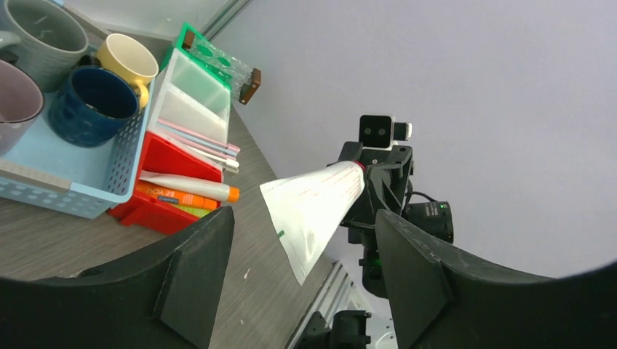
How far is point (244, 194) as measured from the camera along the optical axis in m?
0.708

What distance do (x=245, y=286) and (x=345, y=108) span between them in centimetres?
47.7

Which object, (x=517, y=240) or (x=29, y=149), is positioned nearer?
(x=29, y=149)

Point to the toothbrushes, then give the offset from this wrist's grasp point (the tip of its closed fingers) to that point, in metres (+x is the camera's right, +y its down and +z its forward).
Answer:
[204, 142], offset (-0.203, -0.084, 0.471)

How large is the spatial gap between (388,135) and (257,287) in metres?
0.393

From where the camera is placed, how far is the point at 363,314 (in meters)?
0.564

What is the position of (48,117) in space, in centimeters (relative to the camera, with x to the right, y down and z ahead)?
(-36.2, -8.1, 43.3)

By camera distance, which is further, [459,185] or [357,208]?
[459,185]

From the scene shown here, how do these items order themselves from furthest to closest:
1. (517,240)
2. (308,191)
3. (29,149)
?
(517,240) → (29,149) → (308,191)

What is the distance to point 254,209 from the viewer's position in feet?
2.333

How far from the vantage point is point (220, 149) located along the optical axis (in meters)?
0.636

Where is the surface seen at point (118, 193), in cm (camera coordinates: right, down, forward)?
(-24.6, 2.4, 40.4)

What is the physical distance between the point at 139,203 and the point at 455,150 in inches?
25.58

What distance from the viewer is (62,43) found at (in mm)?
441

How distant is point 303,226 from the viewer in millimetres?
141

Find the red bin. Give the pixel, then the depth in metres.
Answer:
(171, 155), 0.504 metres

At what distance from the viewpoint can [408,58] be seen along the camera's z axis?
712 mm

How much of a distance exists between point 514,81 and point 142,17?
0.808m

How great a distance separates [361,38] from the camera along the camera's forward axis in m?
0.737
